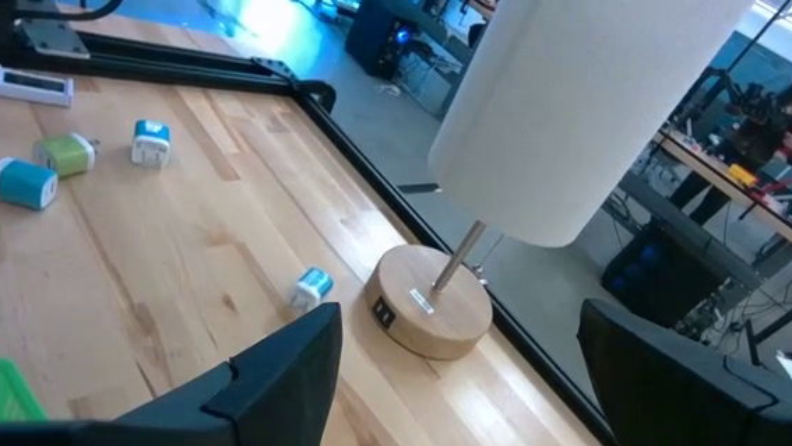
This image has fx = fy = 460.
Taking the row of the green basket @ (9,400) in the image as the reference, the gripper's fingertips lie above it.
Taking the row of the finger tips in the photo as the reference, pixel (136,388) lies below it.
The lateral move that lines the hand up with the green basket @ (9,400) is 230 millimeters left.
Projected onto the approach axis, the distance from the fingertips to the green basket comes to 97 millimeters.
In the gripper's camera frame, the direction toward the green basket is down.
